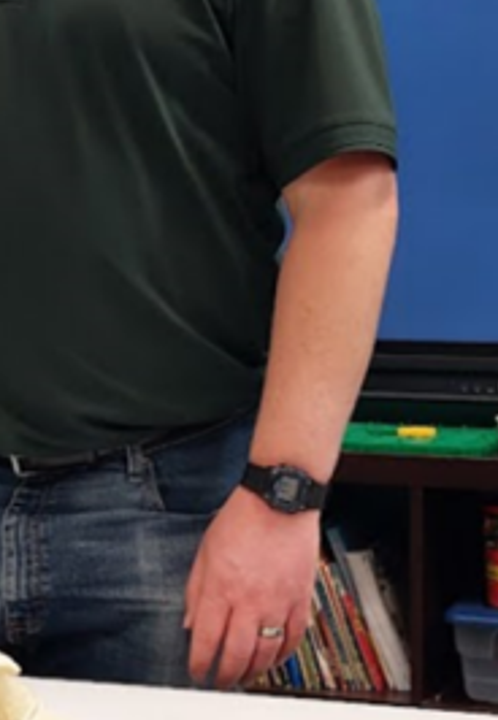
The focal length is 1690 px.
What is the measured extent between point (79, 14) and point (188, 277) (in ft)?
0.65

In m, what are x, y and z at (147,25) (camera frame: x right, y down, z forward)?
(-0.07, -0.23, 1.17)

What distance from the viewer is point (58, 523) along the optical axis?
1.19m

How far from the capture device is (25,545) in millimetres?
1186

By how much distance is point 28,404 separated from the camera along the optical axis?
1.19 metres

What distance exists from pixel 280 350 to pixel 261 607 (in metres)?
0.18

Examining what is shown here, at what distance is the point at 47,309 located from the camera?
1.19 meters

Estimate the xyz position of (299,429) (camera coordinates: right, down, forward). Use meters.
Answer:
(0.03, 0.05, 1.13)

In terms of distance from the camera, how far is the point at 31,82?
1179 millimetres

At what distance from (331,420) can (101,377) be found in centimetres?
16

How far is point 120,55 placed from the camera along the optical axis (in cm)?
117

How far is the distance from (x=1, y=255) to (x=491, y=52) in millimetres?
1511

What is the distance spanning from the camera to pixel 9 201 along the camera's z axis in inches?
46.7

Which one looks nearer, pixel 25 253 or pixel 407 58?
pixel 25 253

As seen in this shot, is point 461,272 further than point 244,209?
Yes

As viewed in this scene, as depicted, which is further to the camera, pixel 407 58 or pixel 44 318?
pixel 407 58

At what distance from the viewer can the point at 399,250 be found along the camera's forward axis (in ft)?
8.55

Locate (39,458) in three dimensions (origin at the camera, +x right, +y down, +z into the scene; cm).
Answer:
(-15, 7, 120)

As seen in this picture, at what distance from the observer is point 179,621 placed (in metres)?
1.19

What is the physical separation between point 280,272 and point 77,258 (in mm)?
149

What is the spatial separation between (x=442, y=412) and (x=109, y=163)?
159 centimetres
